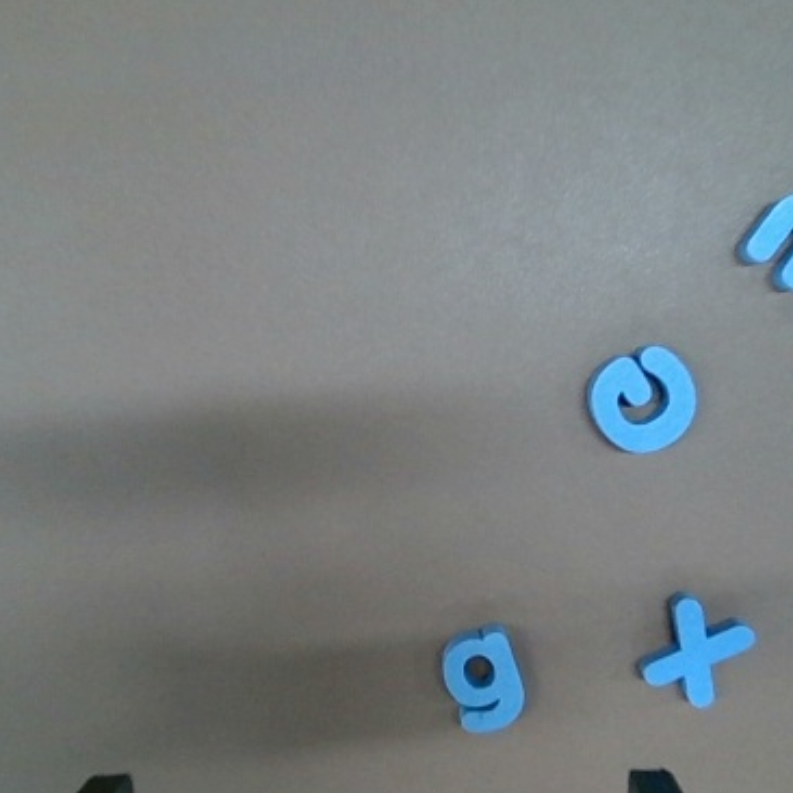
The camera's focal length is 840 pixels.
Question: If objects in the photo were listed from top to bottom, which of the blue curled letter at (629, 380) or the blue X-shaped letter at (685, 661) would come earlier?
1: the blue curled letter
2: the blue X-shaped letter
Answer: 1

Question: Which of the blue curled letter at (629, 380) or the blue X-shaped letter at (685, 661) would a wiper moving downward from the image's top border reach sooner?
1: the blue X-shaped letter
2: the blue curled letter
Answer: 2

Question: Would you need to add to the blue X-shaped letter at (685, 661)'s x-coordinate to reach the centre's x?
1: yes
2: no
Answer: 2

